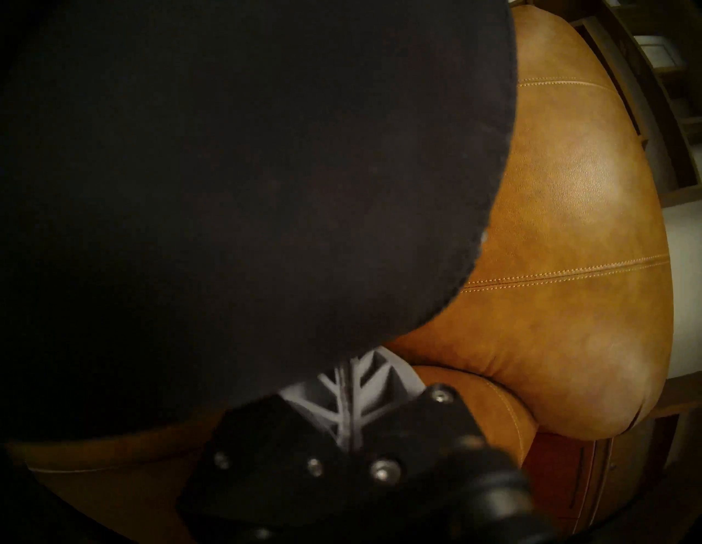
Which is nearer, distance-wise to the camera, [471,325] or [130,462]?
[130,462]

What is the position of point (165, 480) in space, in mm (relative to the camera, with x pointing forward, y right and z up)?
(160, -137, -162)

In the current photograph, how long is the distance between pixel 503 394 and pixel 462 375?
7.2 centimetres

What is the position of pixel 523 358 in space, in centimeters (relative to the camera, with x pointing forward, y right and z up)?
(33.5, 24.0, -12.6)

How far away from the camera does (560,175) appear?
1.024 ft

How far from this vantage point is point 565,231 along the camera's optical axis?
30.6cm

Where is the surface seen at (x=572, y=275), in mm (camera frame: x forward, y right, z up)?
(301, 285, -12)

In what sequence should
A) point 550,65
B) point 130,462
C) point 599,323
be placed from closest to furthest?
1. point 130,462
2. point 599,323
3. point 550,65

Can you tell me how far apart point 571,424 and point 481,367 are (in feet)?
0.634

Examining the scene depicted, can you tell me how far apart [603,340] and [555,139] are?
0.278 m

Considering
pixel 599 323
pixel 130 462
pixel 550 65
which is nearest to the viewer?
pixel 130 462

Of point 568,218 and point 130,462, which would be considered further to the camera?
point 568,218

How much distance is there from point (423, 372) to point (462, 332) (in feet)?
0.258

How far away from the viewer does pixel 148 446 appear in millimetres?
180

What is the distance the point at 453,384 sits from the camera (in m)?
0.344

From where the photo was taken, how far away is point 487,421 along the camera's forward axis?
1.005 ft

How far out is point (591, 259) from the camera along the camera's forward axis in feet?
0.964

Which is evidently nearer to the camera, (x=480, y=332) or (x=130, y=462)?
(x=130, y=462)

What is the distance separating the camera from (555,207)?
0.312 metres

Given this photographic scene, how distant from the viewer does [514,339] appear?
334mm

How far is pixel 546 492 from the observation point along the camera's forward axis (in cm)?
79.3

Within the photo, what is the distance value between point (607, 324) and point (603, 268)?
0.074m

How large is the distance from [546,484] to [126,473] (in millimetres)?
1356
